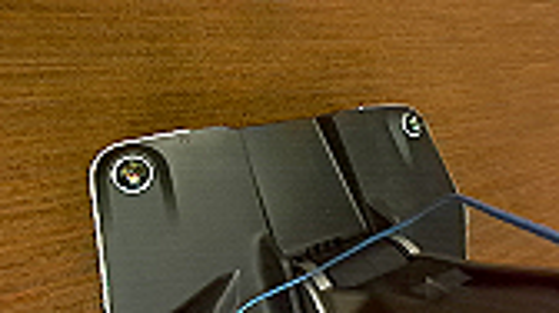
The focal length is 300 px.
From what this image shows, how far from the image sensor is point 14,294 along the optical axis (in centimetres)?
58.3

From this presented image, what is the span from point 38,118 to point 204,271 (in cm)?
56.6

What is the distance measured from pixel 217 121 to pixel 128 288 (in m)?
0.410

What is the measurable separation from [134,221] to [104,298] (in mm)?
100

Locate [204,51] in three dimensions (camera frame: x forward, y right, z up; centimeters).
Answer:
(84.6, -21.0, 29.5)

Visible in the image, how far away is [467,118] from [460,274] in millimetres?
885

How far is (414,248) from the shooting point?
0.444 metres

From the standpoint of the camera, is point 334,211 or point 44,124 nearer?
point 334,211

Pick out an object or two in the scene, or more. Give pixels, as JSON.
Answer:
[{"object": "thin blue cable", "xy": [374, 241]}]

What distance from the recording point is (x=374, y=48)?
0.934m

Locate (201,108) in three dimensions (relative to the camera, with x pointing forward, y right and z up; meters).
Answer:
(0.802, -0.207, 0.129)

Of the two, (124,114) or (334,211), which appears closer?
(334,211)

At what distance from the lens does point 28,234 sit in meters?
0.614

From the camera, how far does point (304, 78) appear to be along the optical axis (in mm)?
847

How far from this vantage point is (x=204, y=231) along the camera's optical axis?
445 mm

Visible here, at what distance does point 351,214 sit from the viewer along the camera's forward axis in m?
0.556

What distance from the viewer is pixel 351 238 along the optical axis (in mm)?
534

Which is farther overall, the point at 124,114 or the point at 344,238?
the point at 124,114
